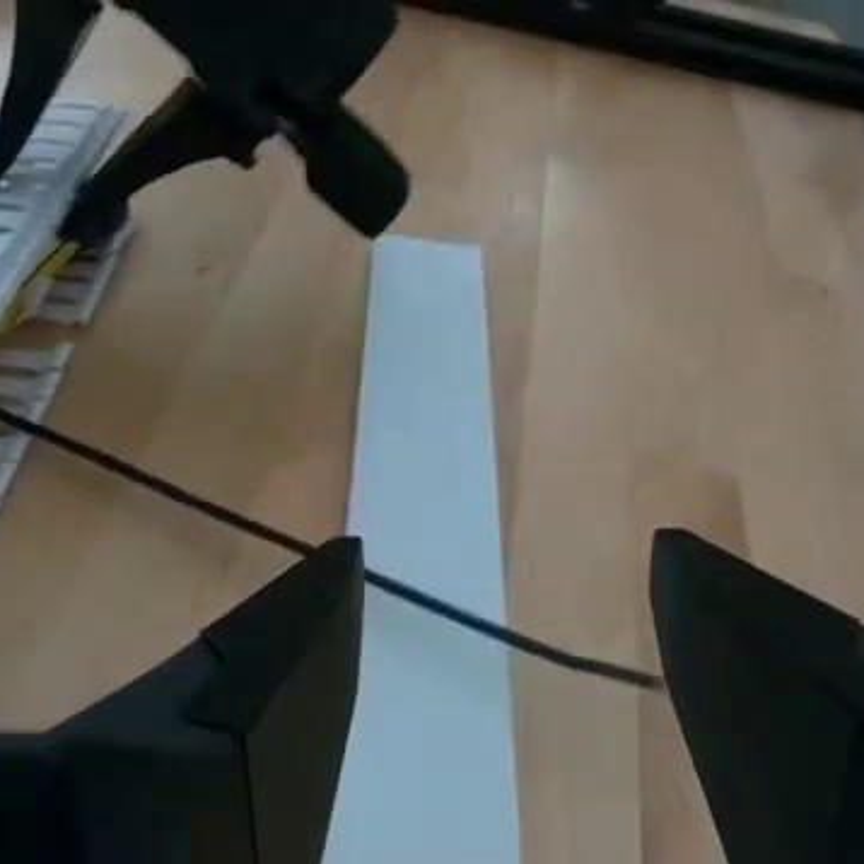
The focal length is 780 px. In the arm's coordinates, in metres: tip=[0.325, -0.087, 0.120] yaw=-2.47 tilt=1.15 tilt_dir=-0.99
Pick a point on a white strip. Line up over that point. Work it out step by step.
White strip: pixel (425, 795)
Spot straight below the gripper: (370, 860)
Gap right in the picture ≈ 0.014 m
Gap up in the picture ≈ 0.017 m
Picture right, in the arm's axes = (cos(yaw), sin(yaw)) = (cos(-2.47), sin(-2.47)) = (-0.783, -0.622)
Picture up, in the arm's axes = (-sin(yaw), cos(yaw)) = (0.622, -0.783)
Move = gap right × picture right + gap up × picture up = 0.014 × (-0.783, -0.622) + 0.017 × (0.622, -0.783) = (0.000, -0.022) m
New position = tip + move = (0.325, -0.087) + (0.000, -0.022) = (0.325, -0.109) m
Length of the move = √(0.000² + (-0.022)²) = 0.022 m
Lined up already (within 0.02 m)? 0.022 ≥ 0.02, so no
